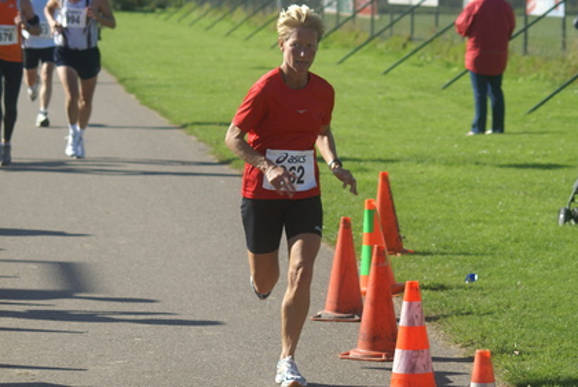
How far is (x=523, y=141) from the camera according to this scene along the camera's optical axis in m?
16.3

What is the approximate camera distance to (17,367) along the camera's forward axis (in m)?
6.76

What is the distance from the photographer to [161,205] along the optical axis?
1184 cm

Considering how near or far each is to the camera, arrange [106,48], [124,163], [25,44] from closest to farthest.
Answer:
[124,163] < [25,44] < [106,48]

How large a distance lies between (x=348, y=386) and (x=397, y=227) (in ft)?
10.6

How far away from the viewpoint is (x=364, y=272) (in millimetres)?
8588

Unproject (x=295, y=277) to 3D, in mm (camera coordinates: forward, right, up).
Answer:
(6477, 29, -387)

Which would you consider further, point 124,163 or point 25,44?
point 25,44

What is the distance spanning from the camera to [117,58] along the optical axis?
1256 inches

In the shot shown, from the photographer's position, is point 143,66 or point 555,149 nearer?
point 555,149

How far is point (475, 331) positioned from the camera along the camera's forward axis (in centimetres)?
738

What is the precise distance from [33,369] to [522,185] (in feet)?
23.3

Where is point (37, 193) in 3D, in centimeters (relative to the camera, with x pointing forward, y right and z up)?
(1240, -221, 0)

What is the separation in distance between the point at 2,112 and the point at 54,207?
246cm

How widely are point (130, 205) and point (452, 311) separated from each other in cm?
459

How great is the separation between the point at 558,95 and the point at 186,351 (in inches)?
602

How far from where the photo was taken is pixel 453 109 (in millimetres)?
20195

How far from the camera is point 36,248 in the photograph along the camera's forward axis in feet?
32.3

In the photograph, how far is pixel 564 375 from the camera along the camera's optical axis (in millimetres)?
6472

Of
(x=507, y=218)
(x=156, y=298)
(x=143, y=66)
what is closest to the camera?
(x=156, y=298)

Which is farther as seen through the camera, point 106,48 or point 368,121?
point 106,48

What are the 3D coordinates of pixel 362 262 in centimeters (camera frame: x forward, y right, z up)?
(866, 45, -42)

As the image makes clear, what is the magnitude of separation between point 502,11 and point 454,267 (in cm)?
831
